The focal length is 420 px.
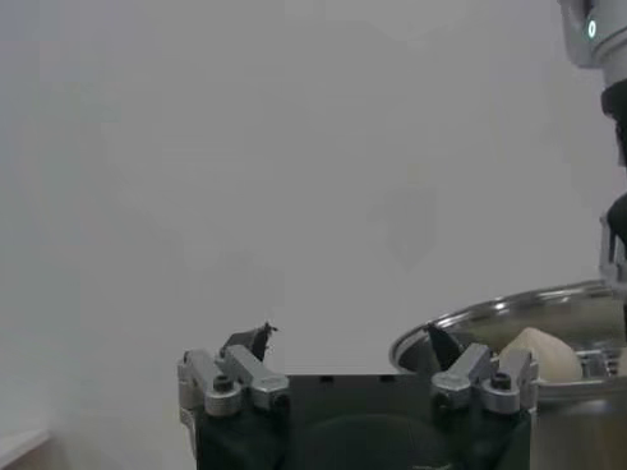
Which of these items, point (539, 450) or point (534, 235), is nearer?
point (539, 450)

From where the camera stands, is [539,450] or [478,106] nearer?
[539,450]

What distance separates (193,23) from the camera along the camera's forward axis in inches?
25.03

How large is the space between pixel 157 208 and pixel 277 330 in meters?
0.258

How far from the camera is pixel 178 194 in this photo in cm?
64.0

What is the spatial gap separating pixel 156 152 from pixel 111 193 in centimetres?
9.1

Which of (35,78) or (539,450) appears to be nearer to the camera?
(539,450)

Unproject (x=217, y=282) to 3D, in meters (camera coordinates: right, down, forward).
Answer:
(-0.144, 0.072, 0.642)

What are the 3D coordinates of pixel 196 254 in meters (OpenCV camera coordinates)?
(-0.177, 0.030, 0.642)

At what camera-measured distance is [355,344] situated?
25.11 inches

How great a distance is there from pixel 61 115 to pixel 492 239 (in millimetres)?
675

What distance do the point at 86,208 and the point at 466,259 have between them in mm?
580

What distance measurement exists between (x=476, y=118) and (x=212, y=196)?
41.7cm

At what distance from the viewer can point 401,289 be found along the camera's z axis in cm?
63.4

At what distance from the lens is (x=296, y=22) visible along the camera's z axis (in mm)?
634

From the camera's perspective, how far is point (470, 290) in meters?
0.630

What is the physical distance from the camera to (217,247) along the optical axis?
641 mm

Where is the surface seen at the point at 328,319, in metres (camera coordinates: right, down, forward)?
(0.024, 0.129, 0.639)

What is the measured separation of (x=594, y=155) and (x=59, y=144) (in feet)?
2.657

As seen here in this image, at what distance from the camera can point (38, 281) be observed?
0.644 m

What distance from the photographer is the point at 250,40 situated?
635 millimetres
